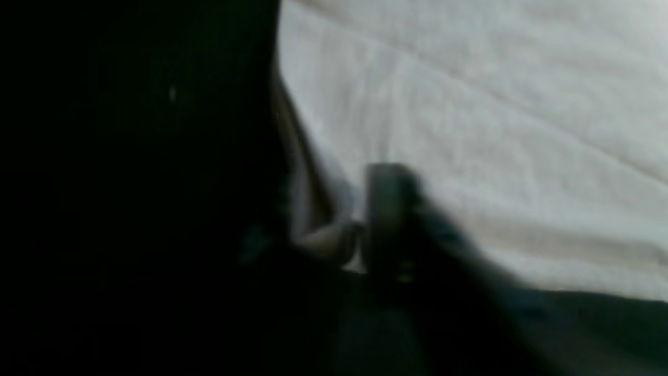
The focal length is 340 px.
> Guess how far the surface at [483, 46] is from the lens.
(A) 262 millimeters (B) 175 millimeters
(B) 175 millimeters
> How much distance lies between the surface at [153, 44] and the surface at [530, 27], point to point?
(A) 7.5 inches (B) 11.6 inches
(A) 7.5 inches
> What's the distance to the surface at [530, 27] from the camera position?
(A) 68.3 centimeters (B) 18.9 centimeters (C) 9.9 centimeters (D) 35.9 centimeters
(B) 18.9 centimeters
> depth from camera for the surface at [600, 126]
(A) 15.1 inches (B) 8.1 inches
(B) 8.1 inches
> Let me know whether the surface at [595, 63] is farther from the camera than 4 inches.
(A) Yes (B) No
(A) Yes
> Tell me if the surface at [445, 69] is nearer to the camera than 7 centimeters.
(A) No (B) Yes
(A) No
